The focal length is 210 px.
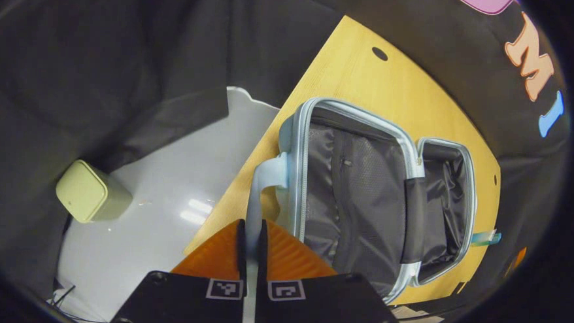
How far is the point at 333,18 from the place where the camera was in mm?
527

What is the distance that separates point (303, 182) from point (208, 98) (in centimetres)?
84.9

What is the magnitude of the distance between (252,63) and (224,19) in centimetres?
31.4

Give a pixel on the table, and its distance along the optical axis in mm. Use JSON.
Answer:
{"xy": [362, 70], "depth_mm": 428}

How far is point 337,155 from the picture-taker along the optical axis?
28.1cm

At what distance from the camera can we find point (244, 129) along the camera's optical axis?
3.441 ft

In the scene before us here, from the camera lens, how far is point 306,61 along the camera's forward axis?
0.76m

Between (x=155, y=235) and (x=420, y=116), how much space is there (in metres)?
1.08

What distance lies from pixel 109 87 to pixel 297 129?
1.738ft

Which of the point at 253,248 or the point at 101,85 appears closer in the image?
the point at 253,248

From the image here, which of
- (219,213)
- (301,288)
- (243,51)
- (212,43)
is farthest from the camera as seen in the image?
(243,51)

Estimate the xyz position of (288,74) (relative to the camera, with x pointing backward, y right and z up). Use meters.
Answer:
(-0.863, 0.017, 0.441)

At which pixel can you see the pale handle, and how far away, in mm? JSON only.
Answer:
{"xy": [264, 178], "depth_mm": 184}

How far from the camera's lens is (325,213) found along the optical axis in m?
0.25

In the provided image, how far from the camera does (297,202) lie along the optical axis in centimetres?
18.3

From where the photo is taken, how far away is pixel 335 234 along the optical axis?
24.8 centimetres

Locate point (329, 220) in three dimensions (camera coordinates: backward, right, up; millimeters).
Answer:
(-249, 54, -84)

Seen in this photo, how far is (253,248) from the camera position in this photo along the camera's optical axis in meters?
0.12

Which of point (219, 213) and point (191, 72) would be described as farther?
point (191, 72)

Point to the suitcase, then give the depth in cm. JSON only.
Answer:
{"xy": [362, 195], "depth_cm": 27.7}
